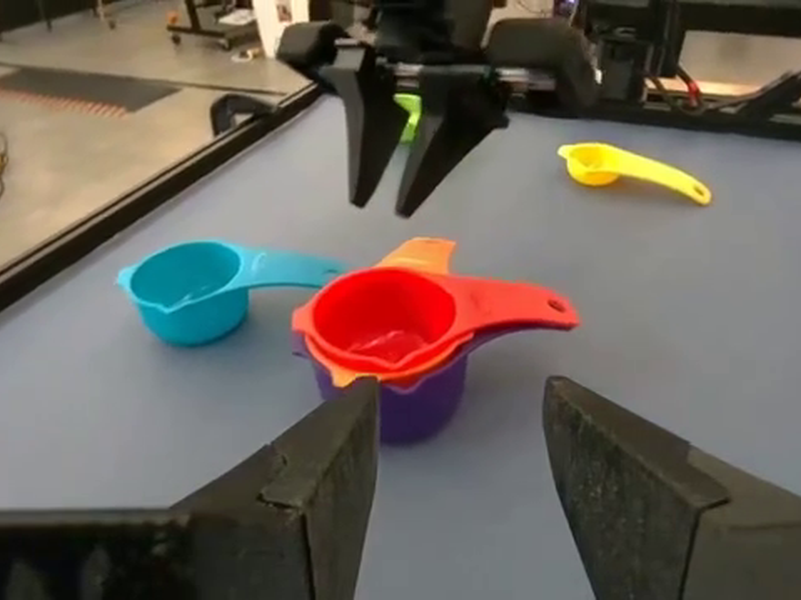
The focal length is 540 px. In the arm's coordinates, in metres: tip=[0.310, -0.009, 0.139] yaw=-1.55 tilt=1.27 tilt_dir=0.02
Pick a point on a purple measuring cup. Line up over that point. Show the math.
Purple measuring cup: pixel (418, 400)
Where the gripper would land: below the image
Gap right in the image ≈ -0.009 m
Gap up in the image ≈ 0.100 m
Image right, in the arm's axes = (cos(yaw), sin(yaw)) = (cos(-1.55), sin(-1.55)) = (0.021, -1.000)
Image up, in the arm's axes = (-sin(yaw), cos(yaw)) = (1.000, 0.021)
Move = gap right × image right + gap up × image up = -0.009 × (0.021, -1.000) + 0.100 × (1.000, 0.021) = (0.100, 0.011) m
Goal = tip + move = (0.310, -0.009) + (0.100, 0.011) = (0.410, 0.002) m
Length of the move = √(0.100² + 0.011²) = 0.101 m
Lined up to begin with (within 0.02 m)? 0.101 ≥ 0.02, so no
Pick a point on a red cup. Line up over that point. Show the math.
Red cup: pixel (381, 320)
Where the gripper would land: below the image
Gap right in the image ≈ -0.029 m
Gap up in the image ≈ 0.156 m
Image right, in the arm's axes = (cos(yaw), sin(yaw)) = (cos(-1.55), sin(-1.55)) = (0.021, -1.000)
Image up, in the arm's axes = (-sin(yaw), cos(yaw)) = (1.000, 0.021)
Move = gap right × image right + gap up × image up = -0.029 × (0.021, -1.000) + 0.156 × (1.000, 0.021) = (0.155, 0.032) m
Goal = tip + move = (0.310, -0.009) + (0.155, 0.032) = (0.465, 0.023) m
Length of the move = √(0.155² + 0.032²) = 0.158 m
Lined up to begin with (within 0.02 m)? 0.158 ≥ 0.02, so no
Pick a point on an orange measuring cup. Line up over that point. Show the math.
Orange measuring cup: pixel (421, 259)
Where the gripper would land: below the image
Gap right in the image ≈ -0.006 m
Gap up in the image ≈ 0.186 m
Image right, in the arm's axes = (cos(yaw), sin(yaw)) = (cos(-1.55), sin(-1.55)) = (0.021, -1.000)
Image up, in the arm's axes = (-sin(yaw), cos(yaw)) = (1.000, 0.021)
Move = gap right × image right + gap up × image up = -0.006 × (0.021, -1.000) + 0.186 × (1.000, 0.021) = (0.186, 0.010) m
Goal = tip + move = (0.310, -0.009) + (0.186, 0.010) = (0.496, 0.001) m
Length of the move = √(0.186² + 0.010²) = 0.186 m
Lined up to begin with (within 0.02 m)? 0.186 ≥ 0.02, so no
